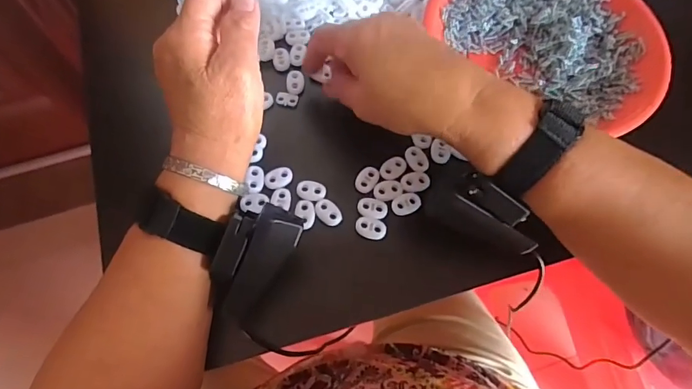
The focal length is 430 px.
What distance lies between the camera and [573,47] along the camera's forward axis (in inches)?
14.82

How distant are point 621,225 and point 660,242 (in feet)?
0.06

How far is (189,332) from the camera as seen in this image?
253 millimetres

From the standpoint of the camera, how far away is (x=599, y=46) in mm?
393

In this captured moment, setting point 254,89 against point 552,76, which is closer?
point 254,89

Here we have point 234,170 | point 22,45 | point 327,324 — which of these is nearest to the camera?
point 234,170

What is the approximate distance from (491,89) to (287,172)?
0.16 m

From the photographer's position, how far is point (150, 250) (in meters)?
0.24

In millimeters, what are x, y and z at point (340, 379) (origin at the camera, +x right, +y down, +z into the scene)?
(-7, 152, 366)

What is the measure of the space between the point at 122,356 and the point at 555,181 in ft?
0.86

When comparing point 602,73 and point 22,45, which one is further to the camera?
point 22,45

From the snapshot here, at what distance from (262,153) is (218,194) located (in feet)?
0.31

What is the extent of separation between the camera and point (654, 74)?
14.52 inches

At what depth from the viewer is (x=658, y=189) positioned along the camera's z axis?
0.845 ft

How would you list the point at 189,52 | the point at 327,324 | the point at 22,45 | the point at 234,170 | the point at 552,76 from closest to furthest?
the point at 189,52 → the point at 234,170 → the point at 327,324 → the point at 552,76 → the point at 22,45

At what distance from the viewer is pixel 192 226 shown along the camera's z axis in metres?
0.25

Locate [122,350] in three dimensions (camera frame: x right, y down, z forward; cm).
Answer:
(-12.4, 8.6, 23.0)

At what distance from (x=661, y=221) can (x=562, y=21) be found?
21.7 cm

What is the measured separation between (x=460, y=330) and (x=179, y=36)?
45.4cm

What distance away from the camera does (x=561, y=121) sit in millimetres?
260

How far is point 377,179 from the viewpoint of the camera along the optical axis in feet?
1.13

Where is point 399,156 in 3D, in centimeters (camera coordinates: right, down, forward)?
(4.1, -3.1, 35.2)
